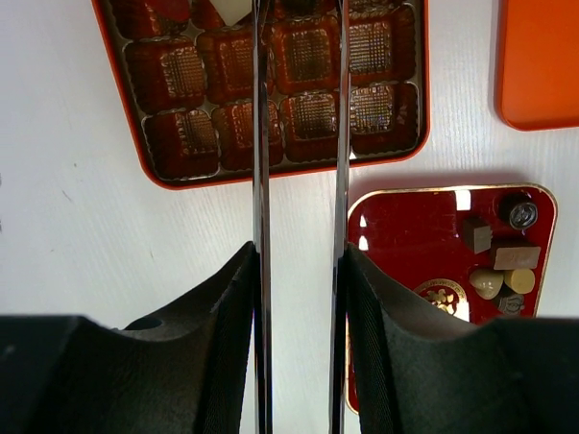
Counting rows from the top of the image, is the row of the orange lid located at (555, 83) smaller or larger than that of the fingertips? The row number is smaller for the orange lid located at (555, 83).
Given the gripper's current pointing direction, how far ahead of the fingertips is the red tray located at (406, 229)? It's 103 mm.
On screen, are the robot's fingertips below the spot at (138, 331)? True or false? False.
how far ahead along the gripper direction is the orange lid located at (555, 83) About 160 mm along the axis.
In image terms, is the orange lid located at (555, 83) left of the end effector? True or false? False
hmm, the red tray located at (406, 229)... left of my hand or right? Looks like right.
